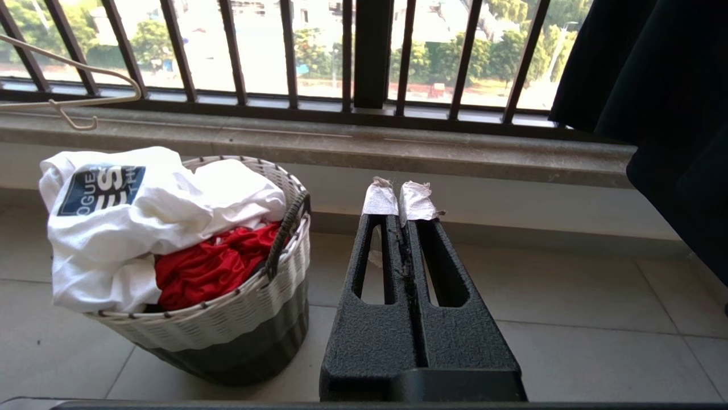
Operator: Which is farther away in this picture, the sill at pixel <342, 142> or the red cloth at pixel <218, 261>?
Robot: The sill
Operator: Depth estimate for pixel <360, 77>, please. [millimeters]
Robot: 849 millimetres
Operator: How far is the red cloth at pixel <218, 261> from the sill at pixel <342, 142> in millimeters?
Robot: 458 millimetres
Operator: Is it pixel <207, 240> or pixel <637, 198> that's farther from the camera?
Robot: Pixel <637, 198>
Operator: Need depth of pixel <299, 75> from the camera. [millimeters]
Robot: 878 millimetres
